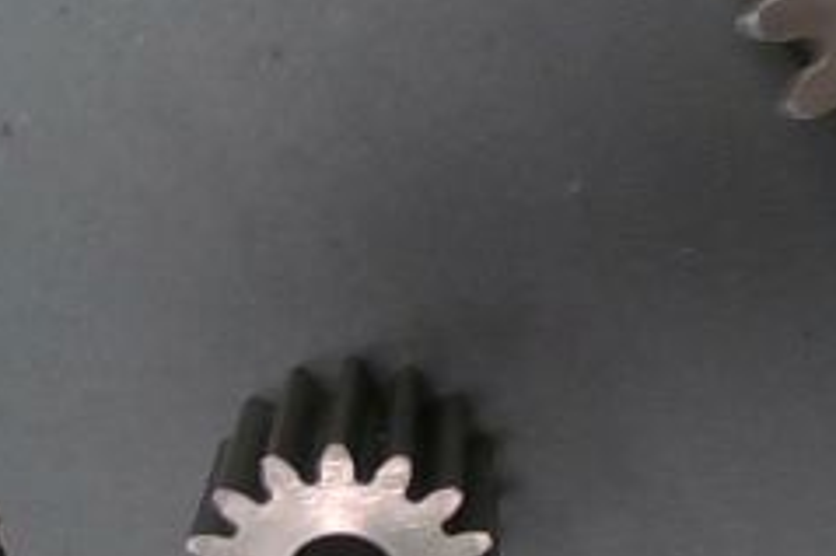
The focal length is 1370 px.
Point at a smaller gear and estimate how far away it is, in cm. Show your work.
Position in the image: (344, 529)
Opposite edges: (197, 531), (491, 531)
Apparent size = 491 - 197 = 294 px
True size: about 4.0 cm
Distance = focal length * true size / apparent size = 1370 * 4.0 / 294 = 18.6 cm
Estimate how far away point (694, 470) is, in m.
0.210
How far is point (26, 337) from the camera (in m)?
0.193
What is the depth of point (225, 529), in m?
0.185
